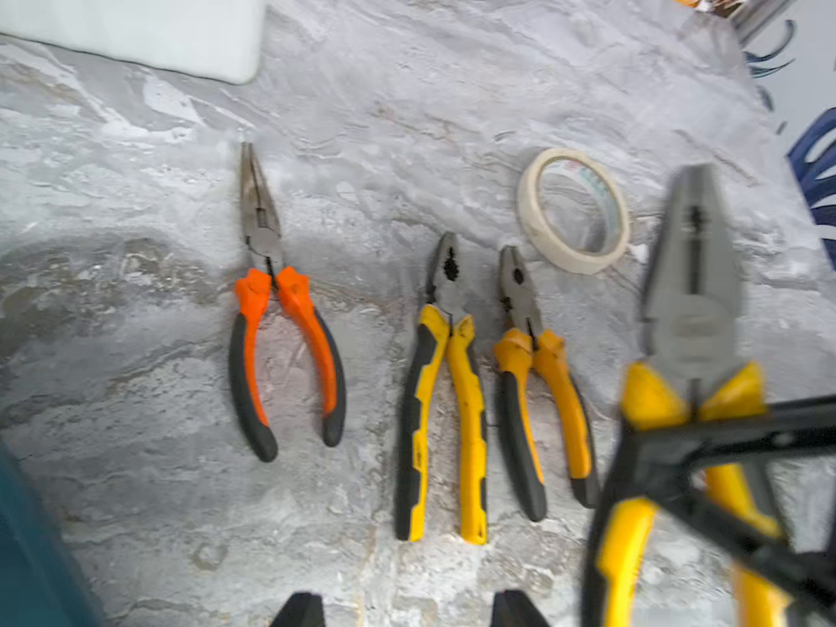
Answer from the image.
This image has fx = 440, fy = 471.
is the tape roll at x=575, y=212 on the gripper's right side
yes
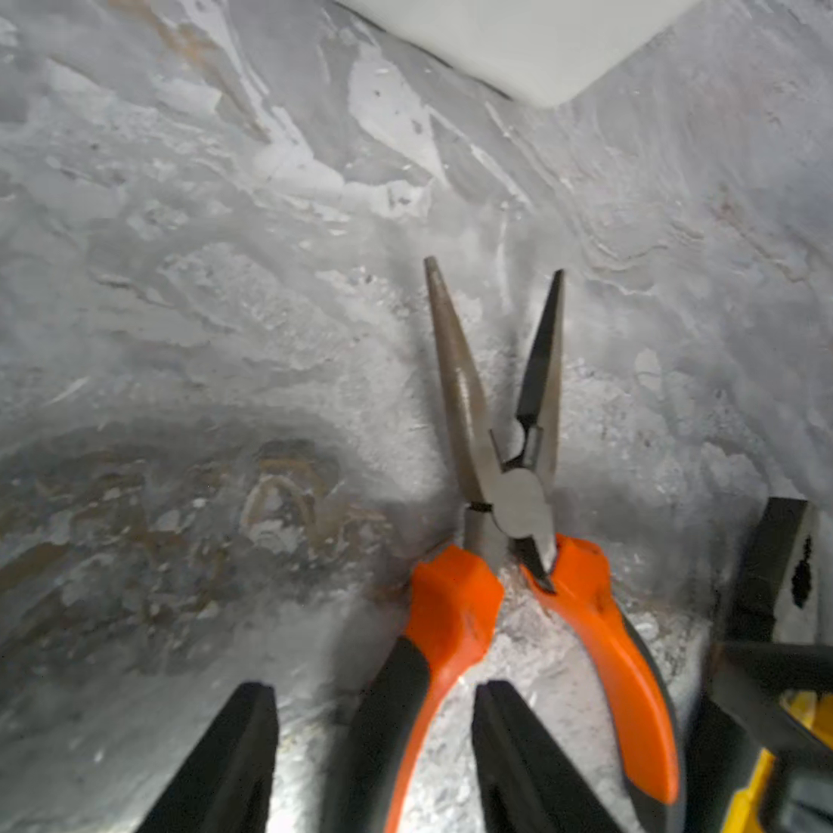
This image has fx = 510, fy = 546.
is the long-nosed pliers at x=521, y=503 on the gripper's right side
yes
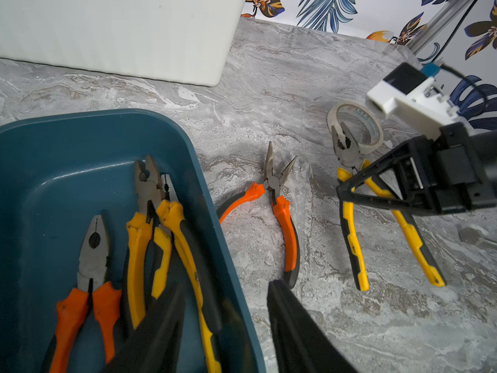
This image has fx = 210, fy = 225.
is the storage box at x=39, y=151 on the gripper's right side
no
